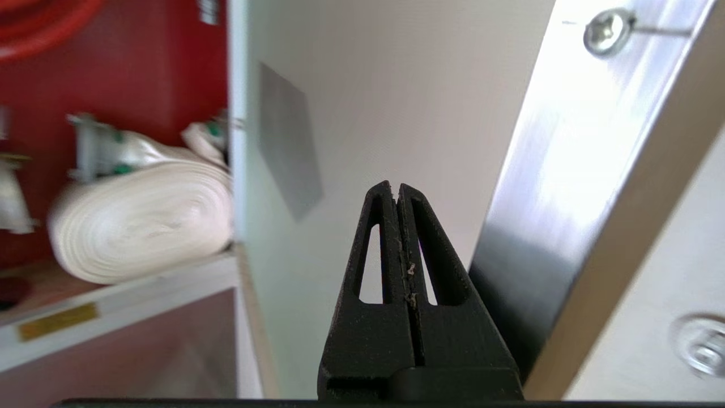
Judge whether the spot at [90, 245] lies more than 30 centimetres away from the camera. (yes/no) Yes.
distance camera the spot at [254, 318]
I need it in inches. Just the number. 30.6
